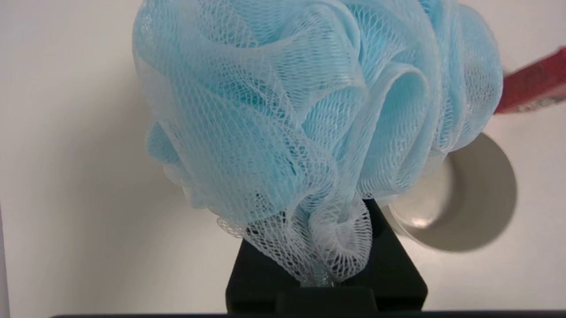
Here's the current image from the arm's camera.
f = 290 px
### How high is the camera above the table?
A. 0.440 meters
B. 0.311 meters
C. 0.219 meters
B

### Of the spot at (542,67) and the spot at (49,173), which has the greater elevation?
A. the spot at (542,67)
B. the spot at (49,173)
A

